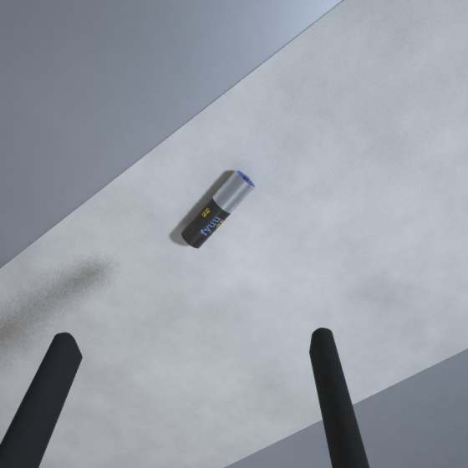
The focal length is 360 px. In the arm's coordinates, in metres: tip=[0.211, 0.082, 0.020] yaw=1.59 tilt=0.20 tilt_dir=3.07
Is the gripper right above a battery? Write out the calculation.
Battery: at (217, 209)
Spot straight below the gripper: (211, 213)
Gap right in the image: about 0.003 m
Gap up in the image: about 0.003 m
Image right, in the arm's axes = (cos(yaw), sin(yaw)) = (cos(1.59), sin(1.59)) = (-0.019, 1.000)
Image up, in the arm's axes = (-sin(yaw), cos(yaw)) = (-1.000, -0.019)
Move = gap right * image right + gap up * image up = 0.003 * (-0.019, 1.000) + 0.003 * (-1.000, -0.019) = (-0.003, 0.003) m
Target = tip + move = (0.211, 0.082) + (-0.003, 0.003) = (0.208, 0.085) m
Distance to move = sqrt((-0.003)^2 + 0.003^2) = 0.004 m
Lined up (within 0.02 m)? 0.004 < 0.02, so yes
